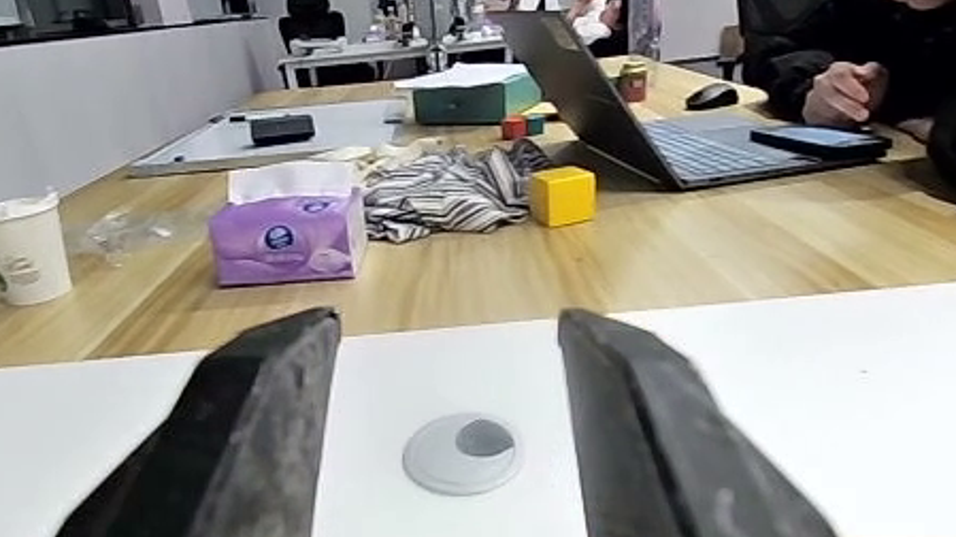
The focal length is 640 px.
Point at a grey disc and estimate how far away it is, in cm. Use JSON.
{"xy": [463, 454], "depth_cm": 30.1}
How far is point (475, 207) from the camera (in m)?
0.61
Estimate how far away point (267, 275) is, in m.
0.54
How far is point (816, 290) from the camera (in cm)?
42.4
